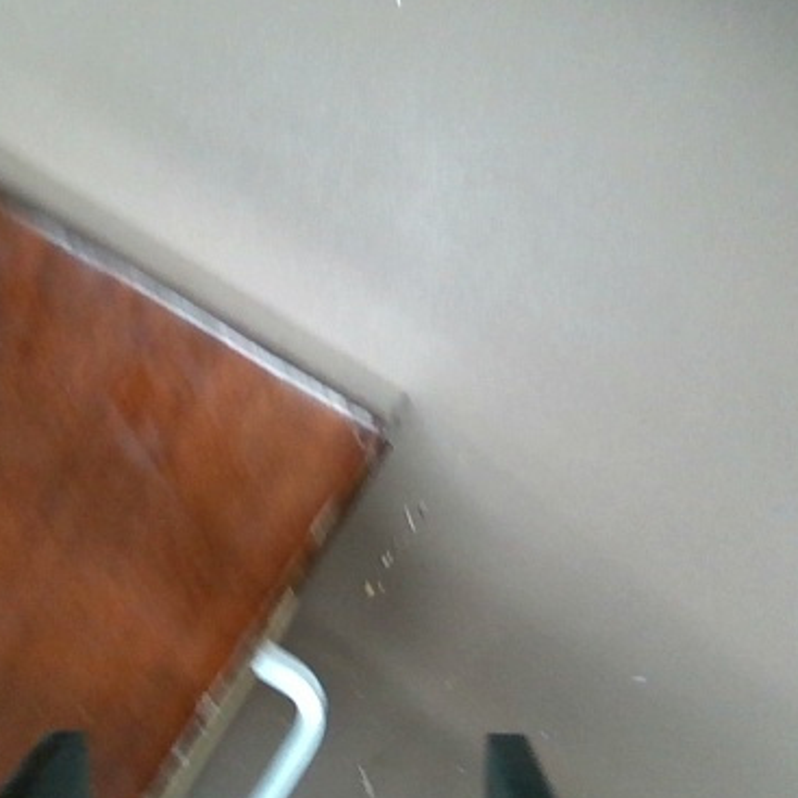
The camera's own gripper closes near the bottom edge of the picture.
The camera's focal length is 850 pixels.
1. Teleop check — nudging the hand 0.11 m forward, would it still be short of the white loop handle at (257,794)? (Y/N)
Y.
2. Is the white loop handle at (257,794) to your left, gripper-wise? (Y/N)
Y.
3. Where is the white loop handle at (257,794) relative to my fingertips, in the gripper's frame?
0.034 m to the left; 0.144 m down; 0.274 m forward.
